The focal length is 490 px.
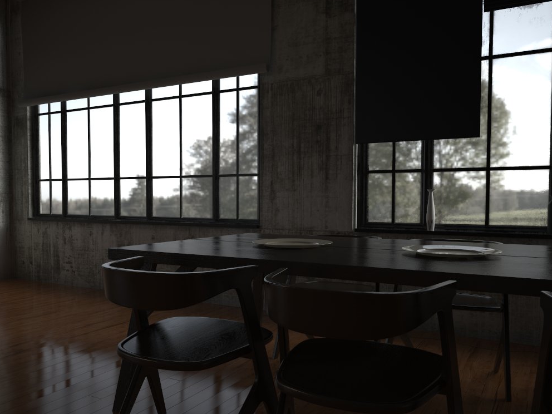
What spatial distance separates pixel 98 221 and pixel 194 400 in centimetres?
446

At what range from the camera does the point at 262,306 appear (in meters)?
4.29

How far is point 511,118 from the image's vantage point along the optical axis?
180 inches

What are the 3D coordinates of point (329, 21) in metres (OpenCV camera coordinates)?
(0.57, -1.98, 5.32)

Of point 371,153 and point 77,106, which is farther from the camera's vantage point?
point 77,106

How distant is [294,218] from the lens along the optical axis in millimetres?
5554

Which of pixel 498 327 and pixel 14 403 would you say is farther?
pixel 498 327

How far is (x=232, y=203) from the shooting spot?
6071 millimetres

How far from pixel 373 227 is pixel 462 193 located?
0.94 m

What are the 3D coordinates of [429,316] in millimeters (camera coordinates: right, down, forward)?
(541, 388, 1735)

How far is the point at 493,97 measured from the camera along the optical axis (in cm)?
465

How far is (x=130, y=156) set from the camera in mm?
6884

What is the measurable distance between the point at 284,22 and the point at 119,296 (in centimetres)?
425

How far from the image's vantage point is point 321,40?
5365mm

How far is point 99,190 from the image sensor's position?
7.20 metres

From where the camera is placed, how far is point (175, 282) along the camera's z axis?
81.9 inches

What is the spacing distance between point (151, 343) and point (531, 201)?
3664 mm

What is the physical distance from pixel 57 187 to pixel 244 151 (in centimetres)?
345

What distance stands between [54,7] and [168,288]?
6.83m

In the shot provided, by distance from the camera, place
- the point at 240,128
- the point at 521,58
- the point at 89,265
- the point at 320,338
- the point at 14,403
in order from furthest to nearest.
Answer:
the point at 89,265
the point at 240,128
the point at 521,58
the point at 14,403
the point at 320,338

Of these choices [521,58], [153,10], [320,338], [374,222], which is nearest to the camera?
[320,338]

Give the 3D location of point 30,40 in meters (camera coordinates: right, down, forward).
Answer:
(-3.78, -2.57, 7.66)

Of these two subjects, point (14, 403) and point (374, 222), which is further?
point (374, 222)
